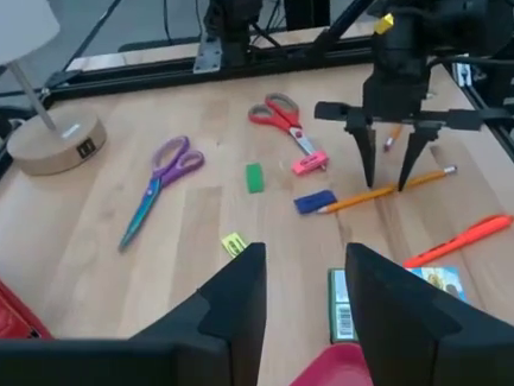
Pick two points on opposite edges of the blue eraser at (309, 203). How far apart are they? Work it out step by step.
Physical span ≈ 4.6 cm
Edge pixels: (297, 207), (333, 196)
Span in pixels = √((333 - 297)² + (207 - 196)²) = 38 px
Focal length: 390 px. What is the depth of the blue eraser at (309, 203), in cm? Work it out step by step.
Distance = focal length × physical span / span in pixels = 390 × 4.6 / 38 = 47.2 cm
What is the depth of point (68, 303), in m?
0.409
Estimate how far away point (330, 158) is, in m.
0.524
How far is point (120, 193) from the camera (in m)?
0.523
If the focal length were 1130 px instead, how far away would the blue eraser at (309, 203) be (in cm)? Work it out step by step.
Distance = focal length × physical span / span in pixels = 1130 × 4.6 / 38 = 136.8 cm
